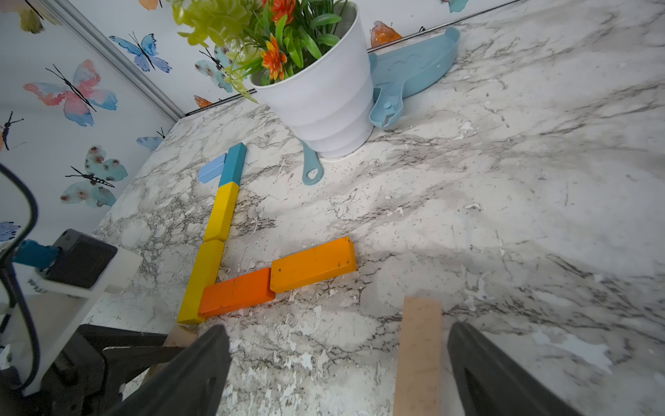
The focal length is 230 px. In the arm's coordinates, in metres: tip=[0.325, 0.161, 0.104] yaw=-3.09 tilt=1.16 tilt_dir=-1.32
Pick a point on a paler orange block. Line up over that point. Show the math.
Paler orange block: pixel (312, 264)
Going straight down, the gripper lands at: (390, 366)
Gap right in the picture ≈ -0.060 m
Gap up in the picture ≈ 0.077 m
Picture right, in the arm's axes = (cos(yaw), sin(yaw)) = (cos(-3.09), sin(-3.09)) = (-0.999, -0.052)
Picture up, in the arm's axes = (-sin(yaw), cos(yaw)) = (0.052, -0.999)
Move = gap right × picture right + gap up × picture up = -0.060 × (-0.999, -0.052) + 0.077 × (0.052, -0.999) = (0.064, -0.074) m
Target = tip + move = (0.325, 0.161) + (0.064, -0.074) = (0.389, 0.087) m
Distance to move = √(0.064² + (-0.074)²) = 0.098 m
Lined up to begin with (within 0.02 m)? 0.098 ≥ 0.02, so no
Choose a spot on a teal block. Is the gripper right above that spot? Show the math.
Teal block: pixel (232, 163)
Going straight down, the gripper lands at: (390, 366)
Gap right in the picture ≈ -0.221 m
Gap up in the picture ≈ 0.269 m
Picture right, in the arm's axes = (cos(yaw), sin(yaw)) = (cos(-3.09), sin(-3.09)) = (-0.999, -0.052)
Picture up, in the arm's axes = (-sin(yaw), cos(yaw)) = (0.052, -0.999)
Move = gap right × picture right + gap up × picture up = -0.221 × (-0.999, -0.052) + 0.269 × (0.052, -0.999) = (0.235, -0.257) m
Target = tip + move = (0.325, 0.161) + (0.235, -0.257) = (0.560, -0.096) m
Distance to move = √(0.235² + (-0.257)²) = 0.348 m
Lined up (within 0.02 m)? 0.348 ≥ 0.02, so no
